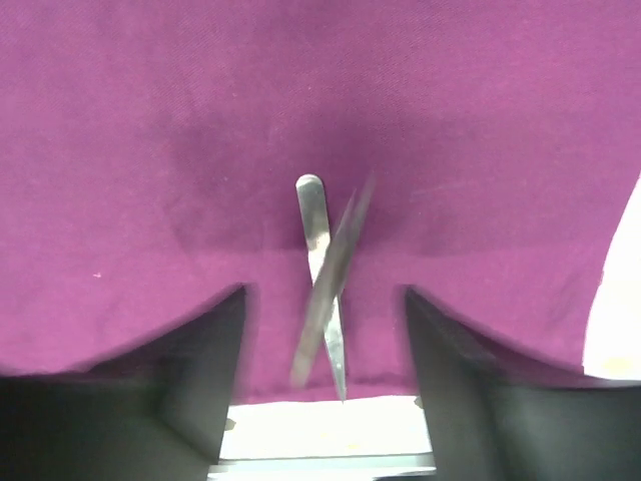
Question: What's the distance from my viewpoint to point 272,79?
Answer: I'd estimate 12.8 centimeters.

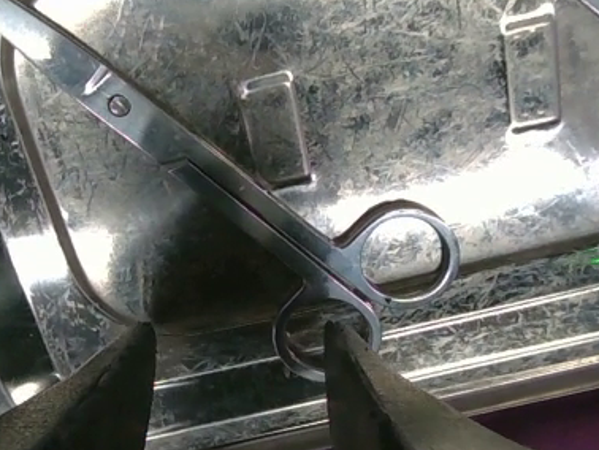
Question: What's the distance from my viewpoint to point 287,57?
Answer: I'd estimate 13.6 centimeters.

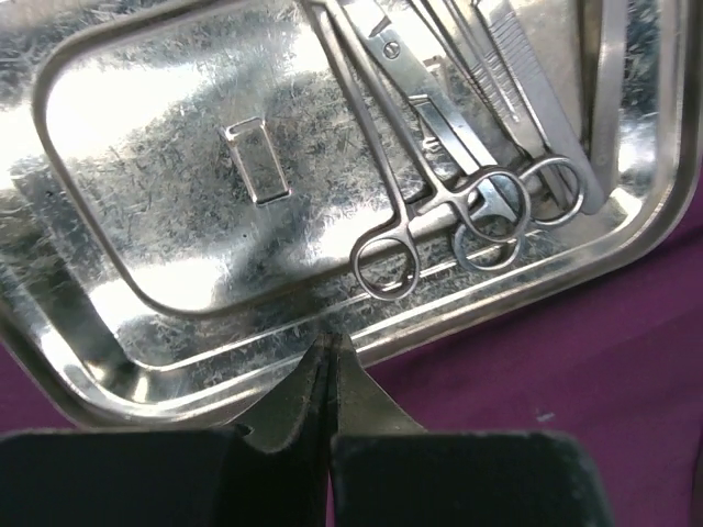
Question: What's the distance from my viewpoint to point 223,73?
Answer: I'd estimate 12.4 centimeters.

